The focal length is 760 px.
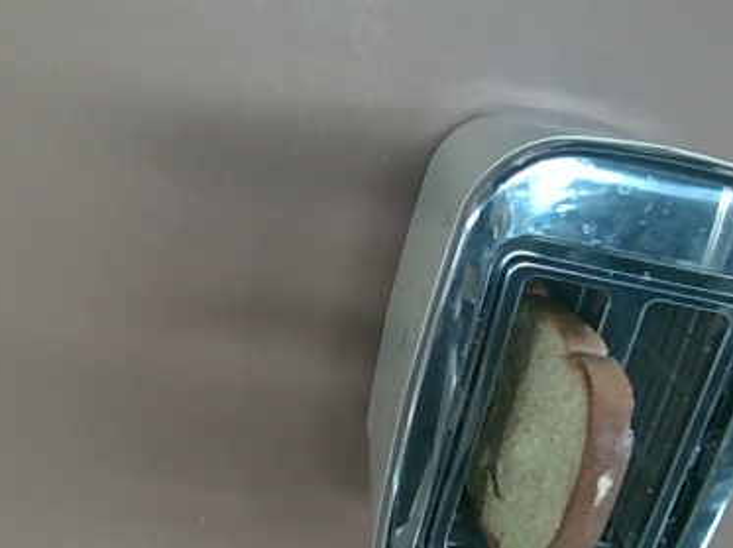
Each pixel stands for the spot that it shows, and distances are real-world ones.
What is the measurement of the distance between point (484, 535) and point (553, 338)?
0.337ft

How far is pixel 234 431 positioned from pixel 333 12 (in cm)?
28.8

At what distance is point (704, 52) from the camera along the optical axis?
0.478 metres

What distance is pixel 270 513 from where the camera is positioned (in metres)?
0.554

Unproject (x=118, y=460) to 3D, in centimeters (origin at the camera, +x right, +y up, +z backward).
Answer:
(-18.3, -13.8, -54.1)

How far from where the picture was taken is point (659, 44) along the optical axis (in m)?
0.476

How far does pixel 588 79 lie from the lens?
48.0 cm

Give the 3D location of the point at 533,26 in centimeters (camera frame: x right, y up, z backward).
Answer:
(9.8, 14.6, -47.1)

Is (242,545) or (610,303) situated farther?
(242,545)

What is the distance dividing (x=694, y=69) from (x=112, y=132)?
35.9 cm

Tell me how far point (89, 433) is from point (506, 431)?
0.326m

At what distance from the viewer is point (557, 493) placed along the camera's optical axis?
300 millimetres

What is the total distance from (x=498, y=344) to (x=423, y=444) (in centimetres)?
5.8

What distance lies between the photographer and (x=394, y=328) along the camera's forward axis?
45.1cm

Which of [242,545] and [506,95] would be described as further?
[242,545]

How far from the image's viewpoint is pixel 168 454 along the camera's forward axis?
54.1 cm

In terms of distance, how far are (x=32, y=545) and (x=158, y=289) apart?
0.239m

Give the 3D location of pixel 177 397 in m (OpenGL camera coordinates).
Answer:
(-0.135, -0.088, -0.529)

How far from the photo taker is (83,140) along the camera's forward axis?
1.582 ft

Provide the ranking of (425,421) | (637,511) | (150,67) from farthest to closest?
(150,67)
(637,511)
(425,421)

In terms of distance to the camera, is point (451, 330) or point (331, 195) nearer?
point (451, 330)

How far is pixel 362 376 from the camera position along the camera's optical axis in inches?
20.73

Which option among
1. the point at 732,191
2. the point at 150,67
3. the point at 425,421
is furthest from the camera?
the point at 150,67
